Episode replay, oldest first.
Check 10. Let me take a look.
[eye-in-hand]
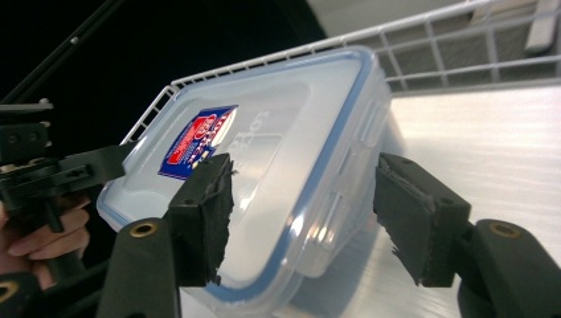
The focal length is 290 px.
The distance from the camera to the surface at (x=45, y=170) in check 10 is 21 centimeters.
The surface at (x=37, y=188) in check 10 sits 21 centimeters from the camera.
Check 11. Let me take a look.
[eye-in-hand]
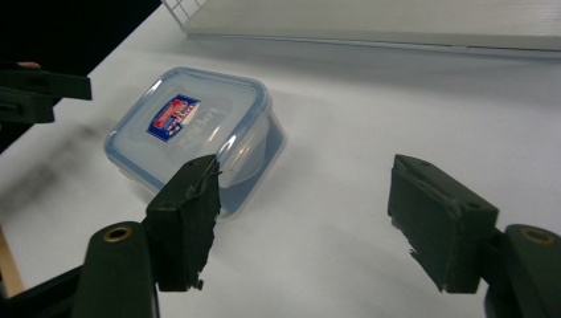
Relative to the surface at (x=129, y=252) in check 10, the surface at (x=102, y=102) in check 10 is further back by 97 centimeters.
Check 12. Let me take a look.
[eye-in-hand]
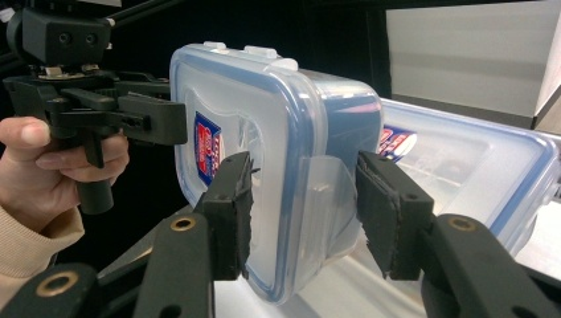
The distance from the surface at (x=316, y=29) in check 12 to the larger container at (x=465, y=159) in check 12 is 139 centimeters.
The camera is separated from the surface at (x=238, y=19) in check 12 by 119 centimeters.
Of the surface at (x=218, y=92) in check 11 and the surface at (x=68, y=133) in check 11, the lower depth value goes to the surface at (x=218, y=92) in check 11.
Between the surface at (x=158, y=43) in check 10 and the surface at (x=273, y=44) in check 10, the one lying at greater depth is the surface at (x=273, y=44) in check 10.
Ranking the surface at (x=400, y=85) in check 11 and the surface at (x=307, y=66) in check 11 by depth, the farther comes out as the surface at (x=307, y=66) in check 11.
